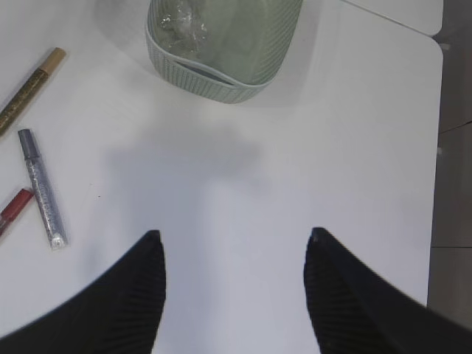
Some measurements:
what sideways move puts the gripper in line with the crumpled plastic sheet near (x=181, y=22)?
0.055 meters to the left
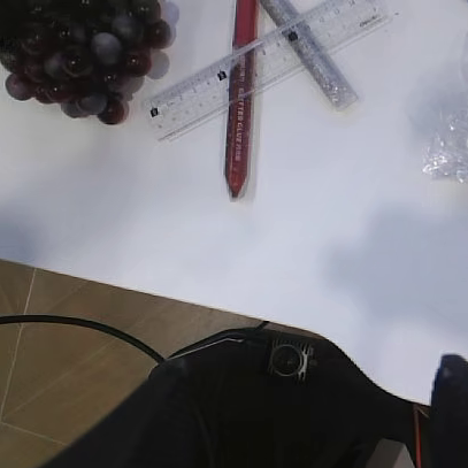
what sideways move puts the gripper in line with the grapes near (x=82, y=59)?
0.129 meters to the left
